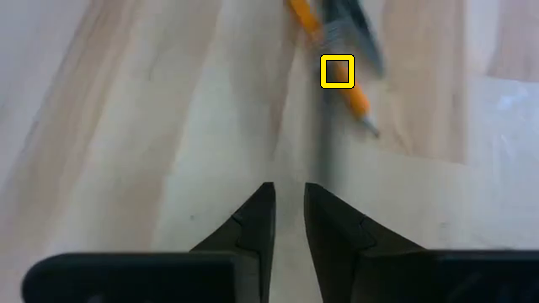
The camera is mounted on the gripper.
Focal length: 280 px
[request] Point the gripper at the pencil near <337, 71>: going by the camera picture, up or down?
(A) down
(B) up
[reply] B
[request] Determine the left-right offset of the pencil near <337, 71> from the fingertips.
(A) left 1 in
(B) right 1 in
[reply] B
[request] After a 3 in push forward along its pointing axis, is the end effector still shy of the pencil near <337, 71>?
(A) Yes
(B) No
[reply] B
